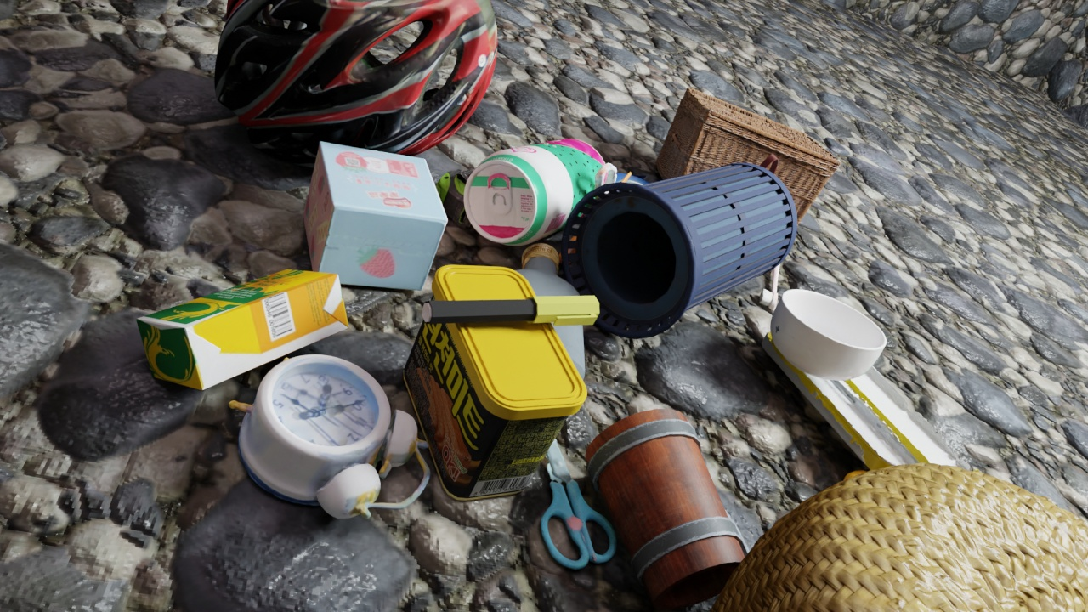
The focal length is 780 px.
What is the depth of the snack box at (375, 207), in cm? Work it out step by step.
Endpoints: (372, 150), (372, 287)
Real span ≈ 11.4 cm
Apparent span = 287 - 150 = 137 px
Depth = focal length * real span / apparent span = 780 * 11.4 / 137 = 64.9 cm
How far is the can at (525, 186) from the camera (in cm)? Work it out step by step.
Endpoints: (463, 187), (595, 187)
Real span ≈ 12.8 cm
Apparent span = 595 - 463 = 132 px
Depth = focal length * real span / apparent span = 780 * 12.8 / 132 = 75.6 cm
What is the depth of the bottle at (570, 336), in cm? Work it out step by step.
Endpoints: (521, 256), (585, 363)
Real span ≈ 10.6 cm
Apparent span = sqrt((585 - 521)^2 + (363 - 256)^2) = 125 px
Depth = focal length * real span / apparent span = 780 * 10.6 / 125 = 66.1 cm
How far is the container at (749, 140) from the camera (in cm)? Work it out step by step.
Endpoints: (669, 128), (821, 190)
Real span ≈ 20.7 cm
Apparent span = sqrt((821 - 669)^2 + (190 - 128)^2) = 164 px
Depth = focal length * real span / apparent span = 780 * 20.7 / 164 = 98.5 cm
